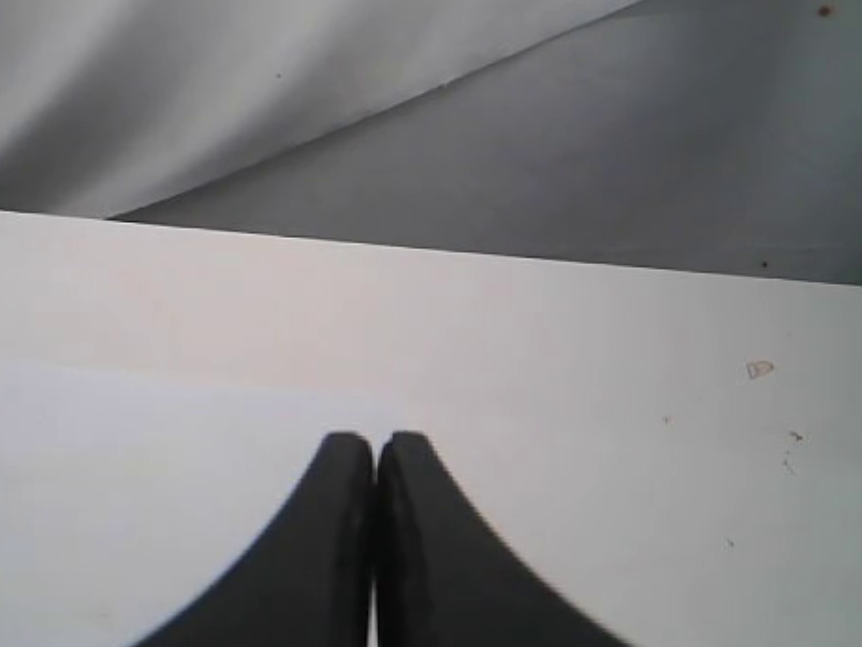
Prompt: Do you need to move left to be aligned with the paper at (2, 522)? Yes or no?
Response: Yes.

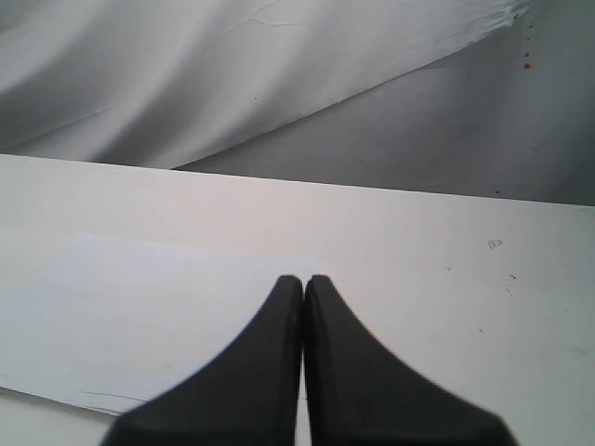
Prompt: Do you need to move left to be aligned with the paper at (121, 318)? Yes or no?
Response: Yes.

